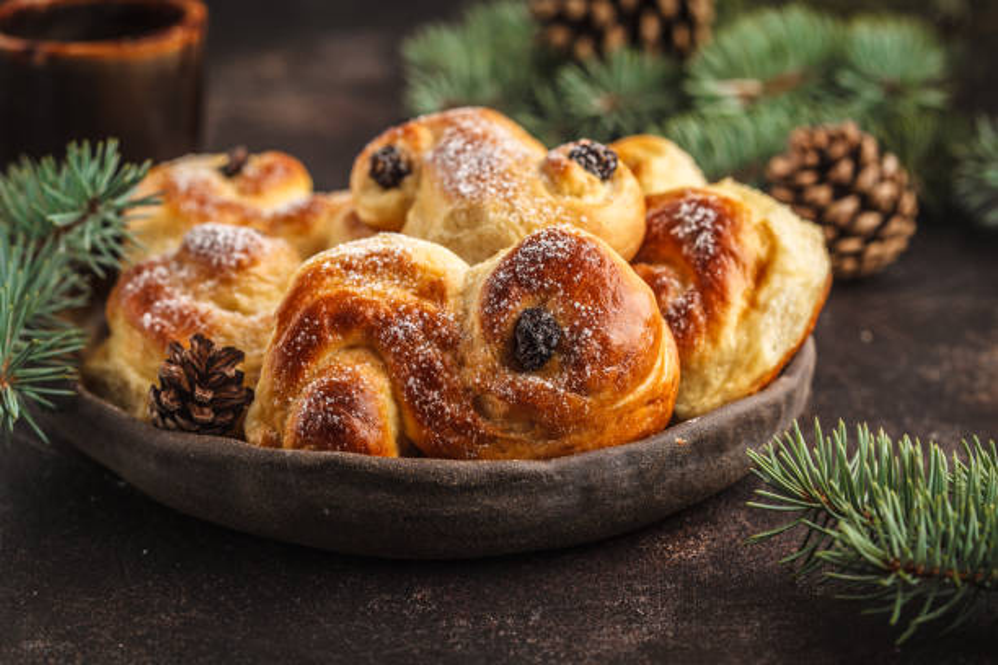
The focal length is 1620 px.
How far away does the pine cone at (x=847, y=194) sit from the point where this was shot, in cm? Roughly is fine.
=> ~62cm.
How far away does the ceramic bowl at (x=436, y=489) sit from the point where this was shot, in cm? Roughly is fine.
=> ~42cm.
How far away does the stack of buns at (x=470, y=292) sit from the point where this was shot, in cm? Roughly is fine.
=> ~45cm.
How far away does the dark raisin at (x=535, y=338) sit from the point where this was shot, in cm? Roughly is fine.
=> ~43cm.
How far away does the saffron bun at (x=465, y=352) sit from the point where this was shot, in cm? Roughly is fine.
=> ~44cm.
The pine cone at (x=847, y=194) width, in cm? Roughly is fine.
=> ~4cm.
